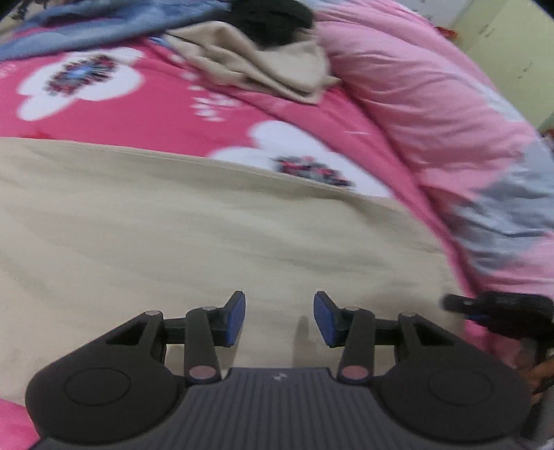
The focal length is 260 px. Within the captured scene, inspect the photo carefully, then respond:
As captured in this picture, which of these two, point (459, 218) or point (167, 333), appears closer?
point (167, 333)

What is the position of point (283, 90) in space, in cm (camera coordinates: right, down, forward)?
(0.7, -19.6, 31.7)

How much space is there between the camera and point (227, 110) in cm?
29.7

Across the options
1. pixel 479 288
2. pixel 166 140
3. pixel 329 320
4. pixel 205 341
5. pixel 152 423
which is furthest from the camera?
pixel 479 288

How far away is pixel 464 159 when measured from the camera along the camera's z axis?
0.314 meters

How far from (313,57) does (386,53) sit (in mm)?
134

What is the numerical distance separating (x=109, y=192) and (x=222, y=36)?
0.816ft

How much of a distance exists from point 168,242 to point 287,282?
0.324 ft

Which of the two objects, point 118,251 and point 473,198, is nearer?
point 118,251

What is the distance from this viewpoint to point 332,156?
327 mm

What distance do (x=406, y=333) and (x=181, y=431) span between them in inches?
2.86

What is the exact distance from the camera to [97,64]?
0.854 ft

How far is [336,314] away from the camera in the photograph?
0.100 metres

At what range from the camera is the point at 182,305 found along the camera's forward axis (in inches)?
6.57

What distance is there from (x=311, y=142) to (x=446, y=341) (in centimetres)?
30.1

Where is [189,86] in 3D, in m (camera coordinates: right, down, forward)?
(-0.121, -0.198, 0.295)

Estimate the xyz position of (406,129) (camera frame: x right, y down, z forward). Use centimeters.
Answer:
(21.4, -17.1, 36.8)

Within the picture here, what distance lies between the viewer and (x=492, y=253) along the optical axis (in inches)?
10.62

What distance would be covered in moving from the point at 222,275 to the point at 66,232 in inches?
5.26

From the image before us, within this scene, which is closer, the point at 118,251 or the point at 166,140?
the point at 118,251

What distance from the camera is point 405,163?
39.4 cm

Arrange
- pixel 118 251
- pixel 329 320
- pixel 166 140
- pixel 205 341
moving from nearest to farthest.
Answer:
pixel 205 341, pixel 329 320, pixel 118 251, pixel 166 140

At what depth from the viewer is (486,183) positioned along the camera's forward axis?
29.3cm
